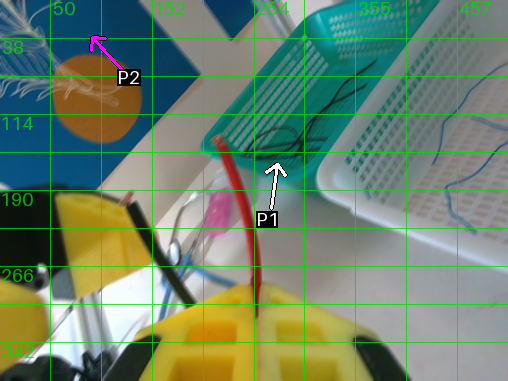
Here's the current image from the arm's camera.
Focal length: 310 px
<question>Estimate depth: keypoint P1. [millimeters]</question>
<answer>approximately 534 millimeters</answer>
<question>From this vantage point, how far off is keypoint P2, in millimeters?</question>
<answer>approximately 559 millimeters</answer>
